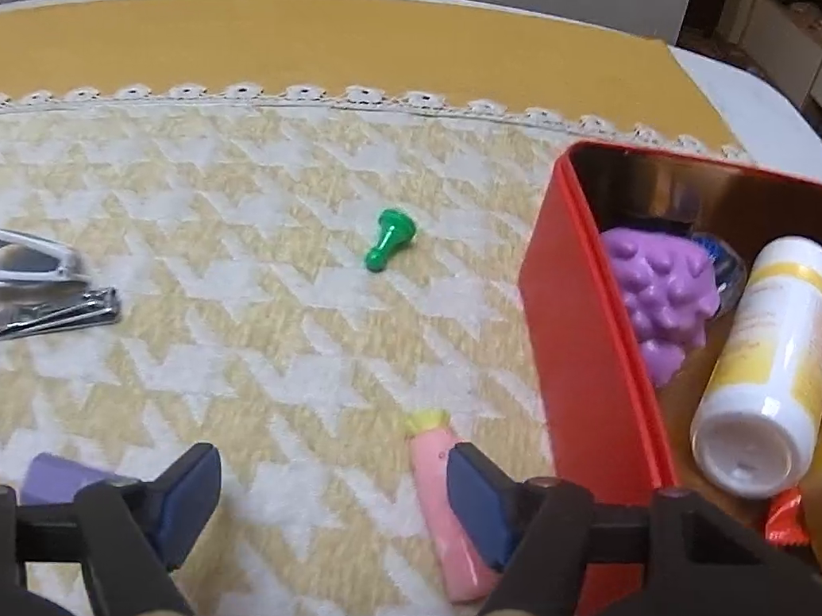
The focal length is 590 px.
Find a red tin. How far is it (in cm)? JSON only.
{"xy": [584, 348], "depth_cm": 16.8}
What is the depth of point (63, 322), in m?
0.215
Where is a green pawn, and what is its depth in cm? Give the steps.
Pixel: (387, 237)
Edges: (381, 271), (403, 210)
Size in pixels = √((403 - 381)² + (271 - 210)²) = 65 px
Real size ≈ 2.7 cm
Depth = focal length · real size / size in pixels = 590 · 2.7 / 65 = 24.5 cm
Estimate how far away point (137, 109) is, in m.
0.318
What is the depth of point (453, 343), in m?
0.218
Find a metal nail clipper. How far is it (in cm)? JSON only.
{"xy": [57, 316], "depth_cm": 21.5}
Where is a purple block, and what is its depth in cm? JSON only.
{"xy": [59, 479], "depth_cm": 16.2}
